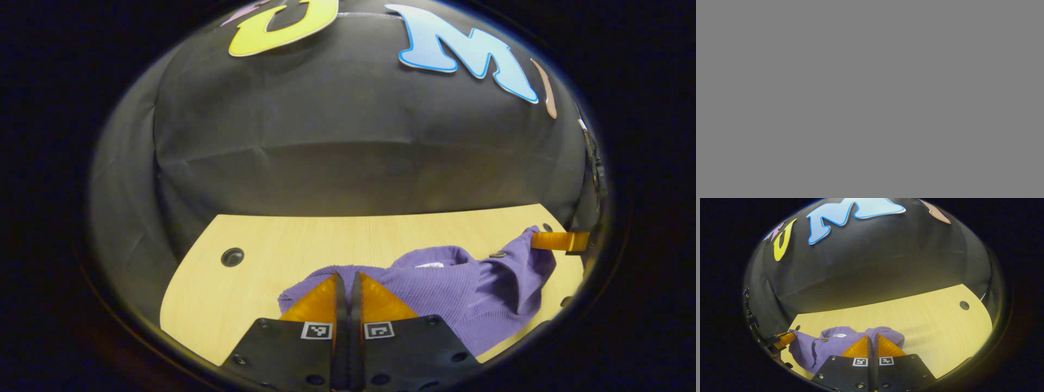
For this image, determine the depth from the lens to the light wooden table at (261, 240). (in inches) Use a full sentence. The distance between the lens and the light wooden table at (261, 240) is 13.0 inches.
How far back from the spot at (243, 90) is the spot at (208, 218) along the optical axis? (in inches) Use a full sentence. Subtracting the depth of the spot at (243, 90) from that of the spot at (208, 218) gives 8.5 inches.
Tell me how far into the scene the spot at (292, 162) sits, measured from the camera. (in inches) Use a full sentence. In this image, the depth of the spot at (292, 162) is roughly 13.6 inches.
